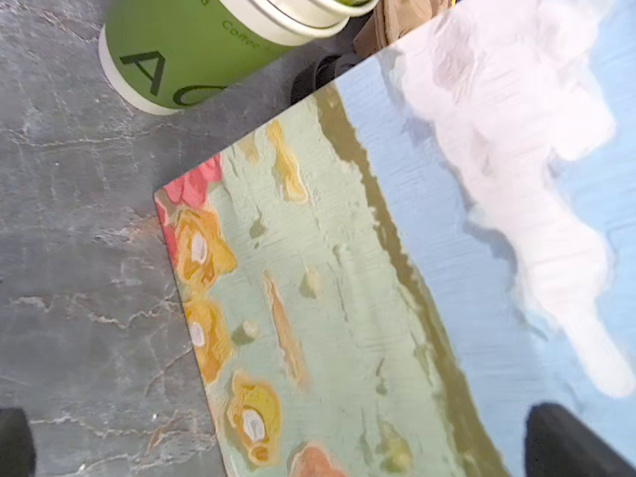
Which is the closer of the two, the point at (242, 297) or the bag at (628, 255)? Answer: bag at (628, 255)
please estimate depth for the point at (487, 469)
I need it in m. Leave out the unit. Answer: 0.163
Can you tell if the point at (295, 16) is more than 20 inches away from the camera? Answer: nope
